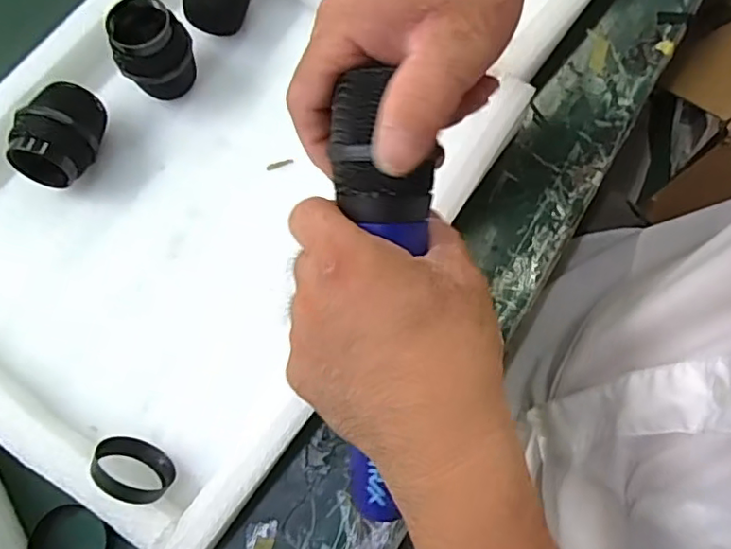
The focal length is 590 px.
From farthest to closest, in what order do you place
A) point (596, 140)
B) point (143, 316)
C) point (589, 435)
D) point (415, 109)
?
point (596, 140)
point (143, 316)
point (589, 435)
point (415, 109)

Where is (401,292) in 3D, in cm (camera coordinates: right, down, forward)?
(1.4, 0.7, 22.0)

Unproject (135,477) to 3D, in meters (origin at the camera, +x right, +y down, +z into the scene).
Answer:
(-0.129, 0.114, 0.328)

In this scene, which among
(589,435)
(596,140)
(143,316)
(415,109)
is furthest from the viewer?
(596,140)

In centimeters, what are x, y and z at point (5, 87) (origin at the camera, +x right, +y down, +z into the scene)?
(-23.9, -12.4, 39.2)

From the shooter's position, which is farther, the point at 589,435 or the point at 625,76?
the point at 625,76

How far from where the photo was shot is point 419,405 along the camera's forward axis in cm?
20.9

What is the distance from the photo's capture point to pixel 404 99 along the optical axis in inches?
8.64

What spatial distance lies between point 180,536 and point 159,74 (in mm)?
277

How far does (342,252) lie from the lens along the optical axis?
0.744 feet

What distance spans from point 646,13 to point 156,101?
368mm

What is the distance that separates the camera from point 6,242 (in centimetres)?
37.7

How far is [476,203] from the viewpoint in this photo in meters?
0.401

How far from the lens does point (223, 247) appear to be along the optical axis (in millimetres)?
380

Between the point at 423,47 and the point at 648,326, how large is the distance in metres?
0.184

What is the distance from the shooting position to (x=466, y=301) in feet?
0.739

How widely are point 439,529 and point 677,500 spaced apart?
0.136 meters

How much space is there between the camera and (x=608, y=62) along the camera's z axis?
16.95 inches

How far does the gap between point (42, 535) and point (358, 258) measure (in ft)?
0.903

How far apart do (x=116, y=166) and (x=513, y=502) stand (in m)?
0.332

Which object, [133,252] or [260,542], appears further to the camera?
[133,252]

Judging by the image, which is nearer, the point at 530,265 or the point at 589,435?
the point at 589,435

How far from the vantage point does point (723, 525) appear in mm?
237
